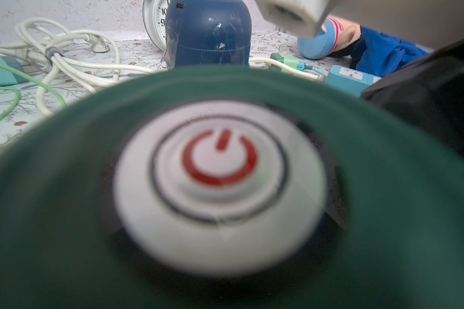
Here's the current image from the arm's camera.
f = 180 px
- How far does the hand have to reach forward to get level with the blue cloth at (381,53)?
A. 28.8 cm B. 13.8 cm C. 60.1 cm
- A.
- need to line the fingers up with the blue cloth at (381,53), which way, left or right?
A. right B. left
- A.
